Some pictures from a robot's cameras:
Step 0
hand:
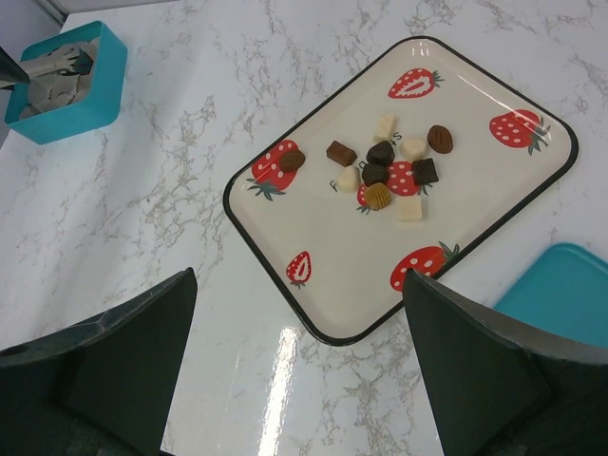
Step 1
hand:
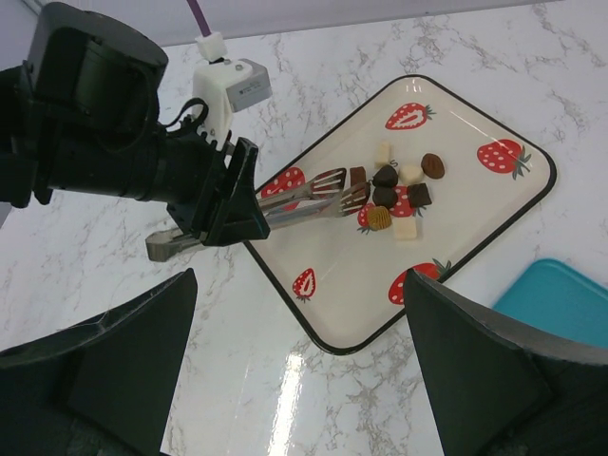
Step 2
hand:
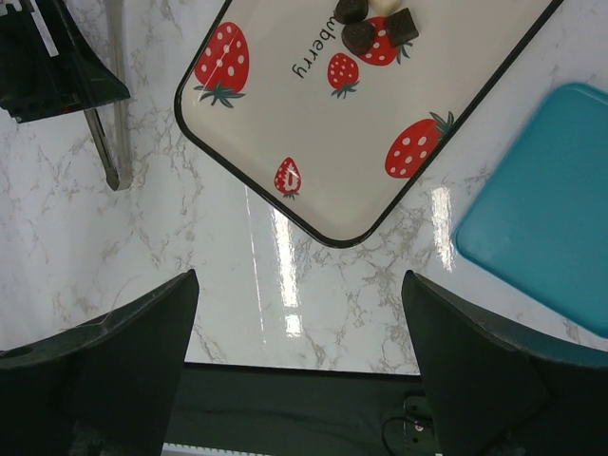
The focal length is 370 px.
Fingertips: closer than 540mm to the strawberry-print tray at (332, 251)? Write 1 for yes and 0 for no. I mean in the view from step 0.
1
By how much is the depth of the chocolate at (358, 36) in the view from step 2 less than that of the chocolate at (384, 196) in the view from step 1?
123mm
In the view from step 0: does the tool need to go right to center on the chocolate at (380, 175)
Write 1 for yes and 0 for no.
1
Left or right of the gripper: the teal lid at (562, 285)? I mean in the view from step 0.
right
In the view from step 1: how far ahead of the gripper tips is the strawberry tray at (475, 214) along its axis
219mm
